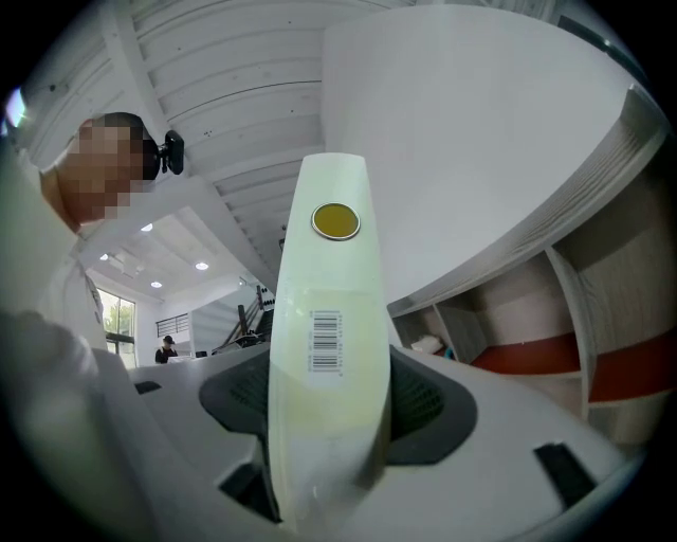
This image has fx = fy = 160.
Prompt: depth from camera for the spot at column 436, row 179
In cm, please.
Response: 40.6

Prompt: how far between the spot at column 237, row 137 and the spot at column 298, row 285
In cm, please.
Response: 167.3

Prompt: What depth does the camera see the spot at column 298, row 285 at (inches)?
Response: 4.2

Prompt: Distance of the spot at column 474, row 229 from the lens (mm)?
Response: 339

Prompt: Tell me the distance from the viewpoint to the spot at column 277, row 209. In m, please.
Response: 1.953

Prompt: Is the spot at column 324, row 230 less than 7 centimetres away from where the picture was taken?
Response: No

